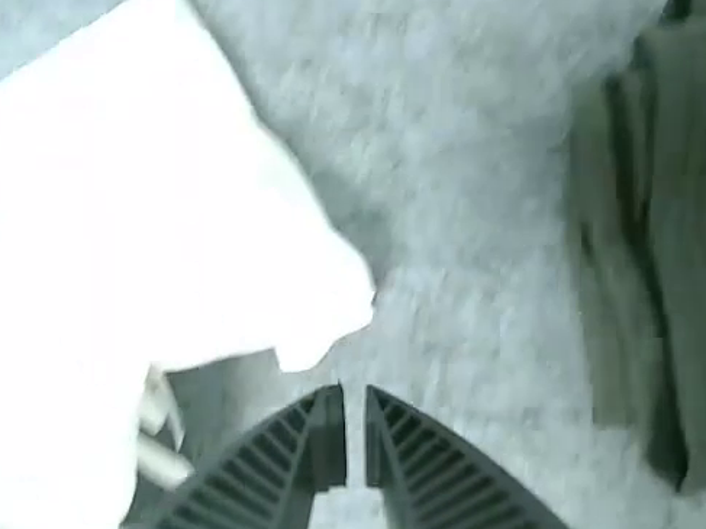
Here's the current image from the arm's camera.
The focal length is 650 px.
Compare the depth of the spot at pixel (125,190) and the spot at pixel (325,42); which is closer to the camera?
the spot at pixel (125,190)

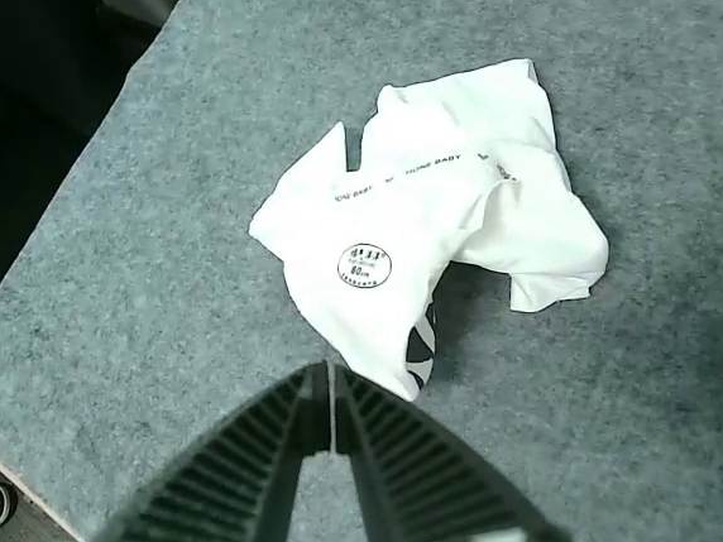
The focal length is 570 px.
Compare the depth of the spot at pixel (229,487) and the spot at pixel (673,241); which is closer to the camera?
the spot at pixel (229,487)

